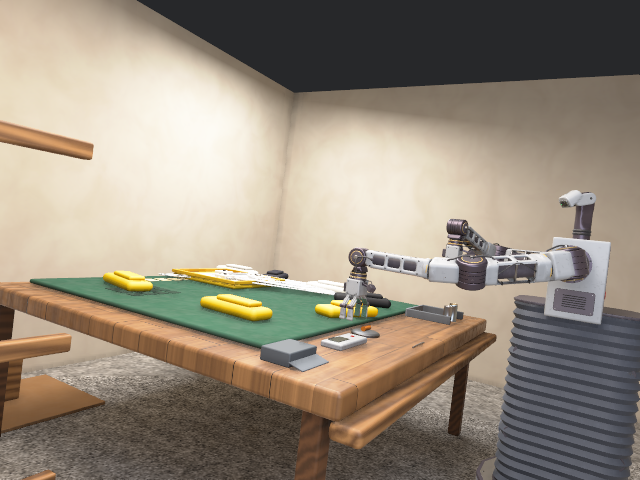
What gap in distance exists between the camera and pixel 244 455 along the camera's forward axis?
7.701ft

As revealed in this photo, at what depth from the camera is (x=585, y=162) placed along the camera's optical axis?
12.681 feet

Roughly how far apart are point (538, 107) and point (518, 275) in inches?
119.63

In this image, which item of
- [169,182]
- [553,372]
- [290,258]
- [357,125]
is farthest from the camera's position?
[290,258]

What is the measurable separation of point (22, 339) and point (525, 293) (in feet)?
12.461

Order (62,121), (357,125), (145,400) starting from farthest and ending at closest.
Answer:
(357,125) > (62,121) > (145,400)

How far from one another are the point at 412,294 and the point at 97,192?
9.474 ft

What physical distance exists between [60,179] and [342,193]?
2.694 meters

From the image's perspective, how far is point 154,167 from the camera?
149.60 inches

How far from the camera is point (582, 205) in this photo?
1.805 m

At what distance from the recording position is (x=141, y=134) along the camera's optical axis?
12.003ft

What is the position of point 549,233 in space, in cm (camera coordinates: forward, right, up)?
(397.3, 194.2, 5.5)

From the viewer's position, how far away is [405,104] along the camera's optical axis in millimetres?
4672

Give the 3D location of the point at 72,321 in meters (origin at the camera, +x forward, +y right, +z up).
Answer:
(1.803, -0.950, -0.313)

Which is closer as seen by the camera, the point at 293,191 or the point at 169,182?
the point at 169,182

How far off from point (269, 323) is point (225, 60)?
10.683 feet

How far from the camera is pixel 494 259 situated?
1586mm

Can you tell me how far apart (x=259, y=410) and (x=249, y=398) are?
204 mm

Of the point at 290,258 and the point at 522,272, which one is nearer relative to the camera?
the point at 522,272

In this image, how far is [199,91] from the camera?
13.524 feet

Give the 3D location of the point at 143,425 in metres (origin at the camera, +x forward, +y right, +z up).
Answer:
(2.540, -0.955, -1.004)

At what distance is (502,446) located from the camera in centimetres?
183.2

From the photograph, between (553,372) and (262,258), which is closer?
(553,372)
